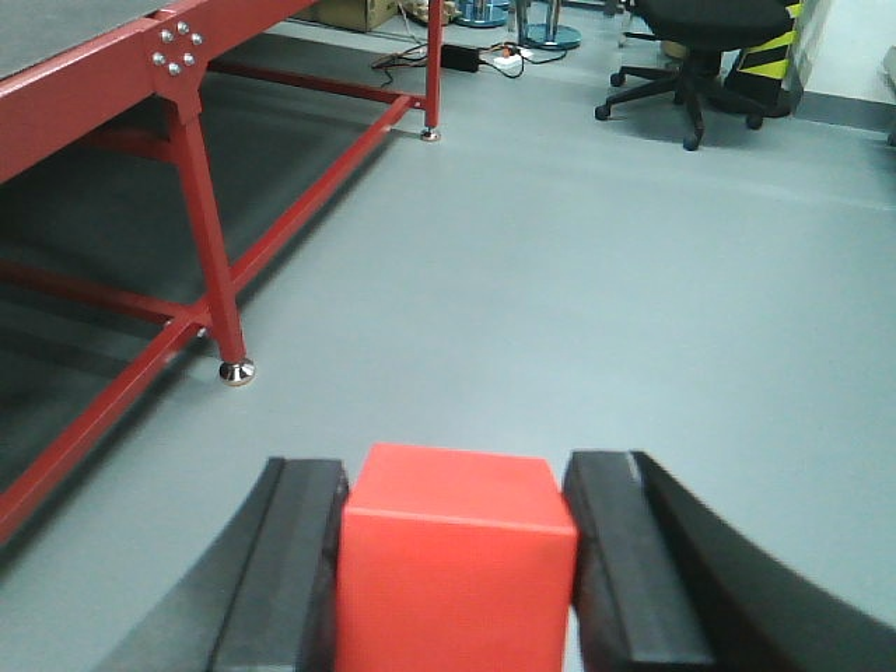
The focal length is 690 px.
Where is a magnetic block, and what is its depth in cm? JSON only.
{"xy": [458, 546], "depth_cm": 9.2}
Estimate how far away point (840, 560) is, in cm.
128.1
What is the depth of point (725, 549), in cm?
8.3
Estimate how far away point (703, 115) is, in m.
2.914
